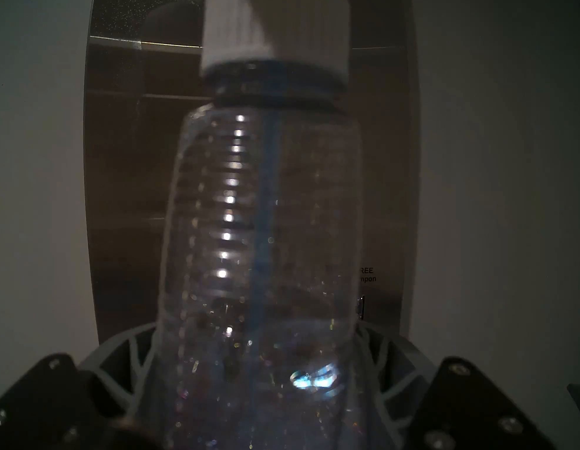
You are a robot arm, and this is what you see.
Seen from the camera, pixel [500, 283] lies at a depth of 40 cm.
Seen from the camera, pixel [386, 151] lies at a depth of 28 cm.
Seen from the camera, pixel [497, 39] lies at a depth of 37 cm.
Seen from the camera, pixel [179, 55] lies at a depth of 23 cm.
